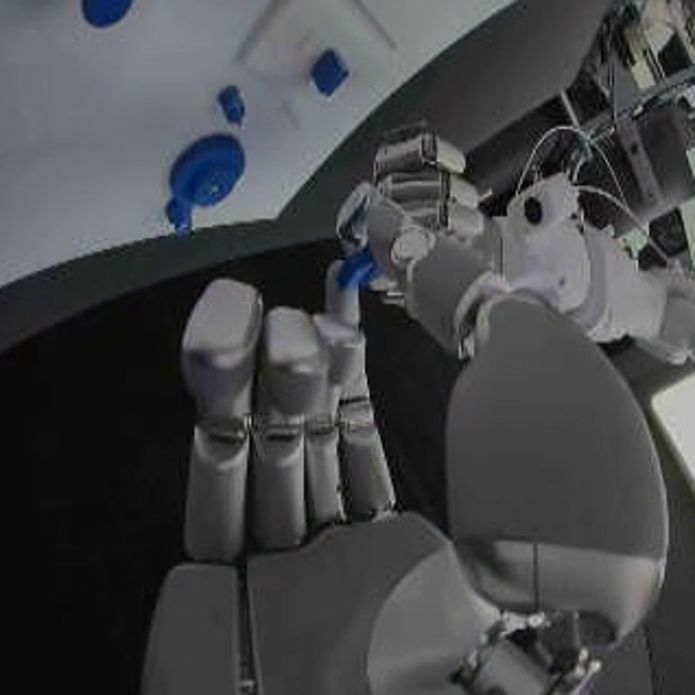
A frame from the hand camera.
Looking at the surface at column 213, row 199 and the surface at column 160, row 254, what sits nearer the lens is the surface at column 213, row 199.
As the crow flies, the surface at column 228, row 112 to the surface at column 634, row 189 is 136 cm.
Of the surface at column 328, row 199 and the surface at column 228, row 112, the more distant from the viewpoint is the surface at column 328, row 199.
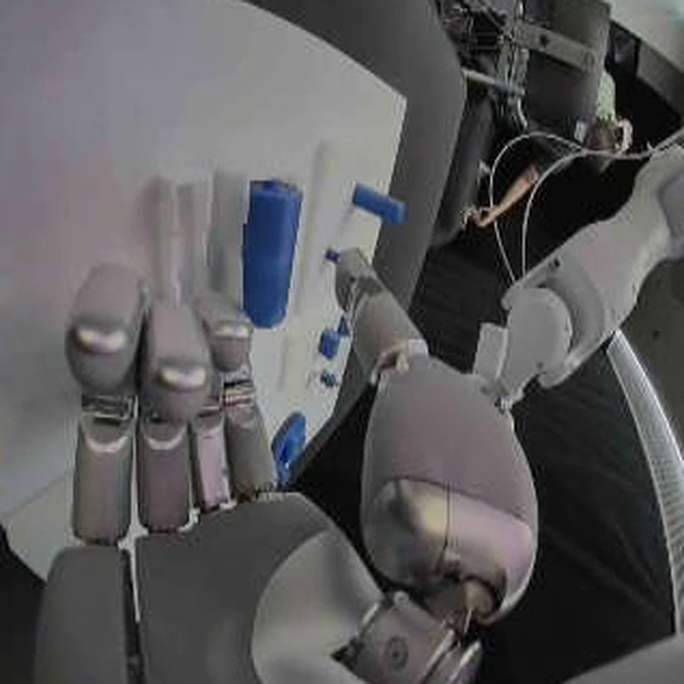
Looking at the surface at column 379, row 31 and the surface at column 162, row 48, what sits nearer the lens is the surface at column 162, row 48.
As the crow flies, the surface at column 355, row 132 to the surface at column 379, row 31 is 8 cm.
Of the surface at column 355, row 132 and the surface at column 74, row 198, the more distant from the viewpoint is the surface at column 355, row 132.
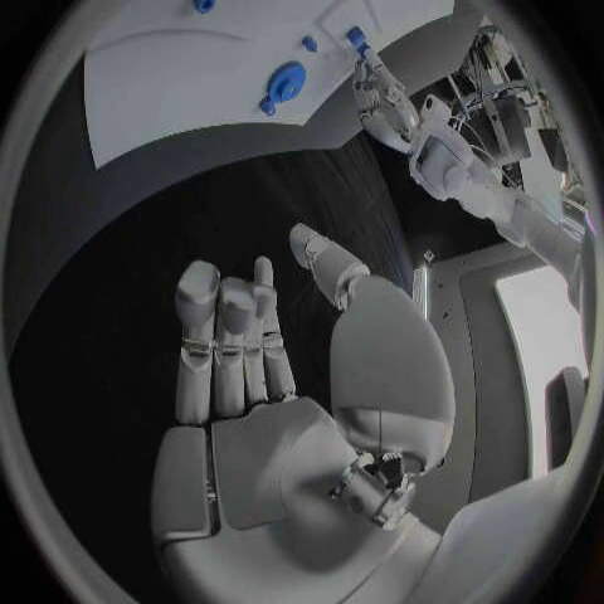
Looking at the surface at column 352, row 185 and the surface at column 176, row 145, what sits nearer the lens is the surface at column 176, row 145.
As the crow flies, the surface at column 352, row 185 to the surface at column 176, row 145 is 159 cm.
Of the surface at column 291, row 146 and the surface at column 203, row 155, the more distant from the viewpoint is the surface at column 291, row 146.
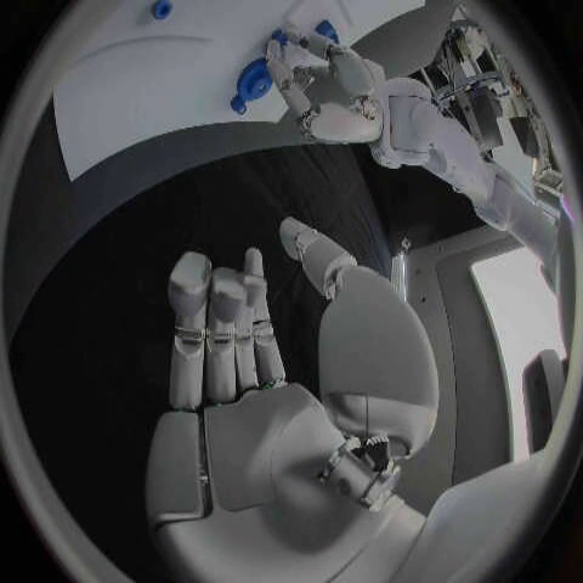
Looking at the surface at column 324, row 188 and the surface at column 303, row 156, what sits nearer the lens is the surface at column 303, row 156.
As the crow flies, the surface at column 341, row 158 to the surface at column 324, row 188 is 81 cm.
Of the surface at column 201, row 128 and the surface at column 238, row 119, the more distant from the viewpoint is the surface at column 238, row 119.
